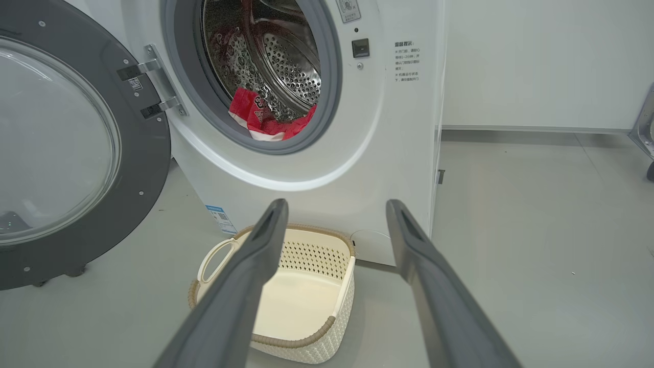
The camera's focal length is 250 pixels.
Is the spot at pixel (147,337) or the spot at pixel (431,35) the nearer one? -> the spot at pixel (431,35)
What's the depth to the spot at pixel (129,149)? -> 43.3 centimeters
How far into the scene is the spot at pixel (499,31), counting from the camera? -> 66.8 centimeters
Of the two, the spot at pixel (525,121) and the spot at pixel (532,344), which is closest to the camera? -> the spot at pixel (532,344)
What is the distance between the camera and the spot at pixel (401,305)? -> 49.6 centimeters
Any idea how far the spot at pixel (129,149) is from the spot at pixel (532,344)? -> 75.8 centimeters
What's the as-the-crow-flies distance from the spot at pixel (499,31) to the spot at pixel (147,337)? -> 117.3 centimeters
